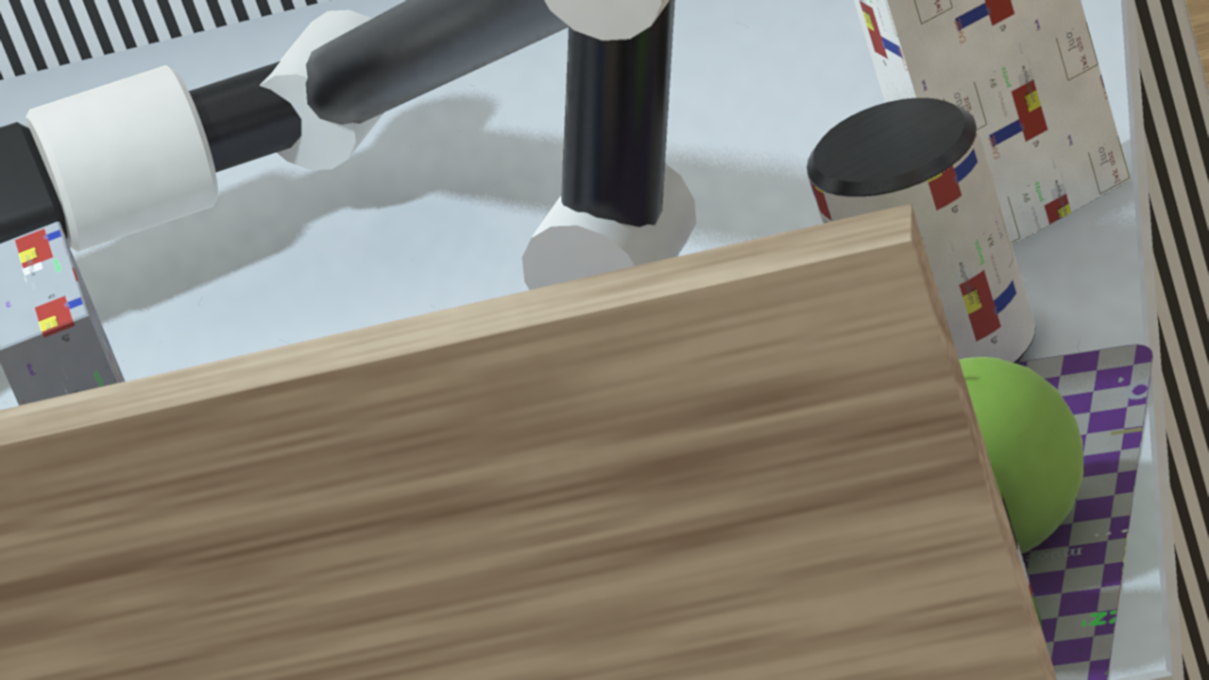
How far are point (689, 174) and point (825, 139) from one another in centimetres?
25.4

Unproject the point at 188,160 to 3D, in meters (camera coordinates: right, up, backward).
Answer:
(-0.198, 0.086, -2.191)

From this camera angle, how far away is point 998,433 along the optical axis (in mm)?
1798

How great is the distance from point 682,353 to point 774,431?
1.39 inches

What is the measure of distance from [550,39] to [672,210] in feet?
1.483

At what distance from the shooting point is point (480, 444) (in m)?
1.281

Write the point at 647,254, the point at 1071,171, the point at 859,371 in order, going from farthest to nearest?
the point at 1071,171, the point at 647,254, the point at 859,371

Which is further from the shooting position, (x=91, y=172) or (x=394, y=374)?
(x=91, y=172)

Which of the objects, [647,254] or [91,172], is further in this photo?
[91,172]

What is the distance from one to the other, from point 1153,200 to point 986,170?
0.602 m

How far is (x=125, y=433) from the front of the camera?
1287 millimetres

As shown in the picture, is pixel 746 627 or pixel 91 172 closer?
pixel 746 627

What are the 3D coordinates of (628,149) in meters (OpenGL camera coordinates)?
(0.010, 0.078, -1.879)

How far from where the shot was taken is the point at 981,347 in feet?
6.381

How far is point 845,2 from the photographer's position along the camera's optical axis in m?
2.301

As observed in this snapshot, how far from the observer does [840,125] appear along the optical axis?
1956 millimetres

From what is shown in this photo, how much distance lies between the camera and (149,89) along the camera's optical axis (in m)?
2.197

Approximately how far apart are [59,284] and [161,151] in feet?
0.867

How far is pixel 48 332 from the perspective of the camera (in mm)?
1901

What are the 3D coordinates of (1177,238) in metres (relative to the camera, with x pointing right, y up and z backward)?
(0.315, 0.056, -2.528)

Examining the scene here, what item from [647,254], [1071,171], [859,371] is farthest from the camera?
[1071,171]

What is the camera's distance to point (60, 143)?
217.9 centimetres

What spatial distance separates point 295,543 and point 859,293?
0.593ft
